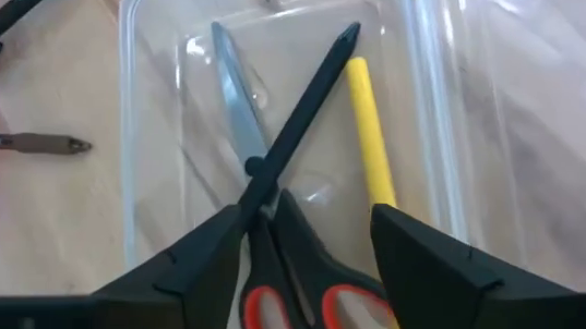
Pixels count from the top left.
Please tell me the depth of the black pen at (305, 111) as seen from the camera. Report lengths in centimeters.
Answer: About 16.2 centimetres.
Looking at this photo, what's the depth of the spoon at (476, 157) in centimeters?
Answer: I'd need a view that shows the spoon, and this one doesn't.
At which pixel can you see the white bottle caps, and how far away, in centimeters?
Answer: I can't tell, because I don't see any white bottle caps.
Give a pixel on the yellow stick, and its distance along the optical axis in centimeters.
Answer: (370, 132), 15.5 centimetres
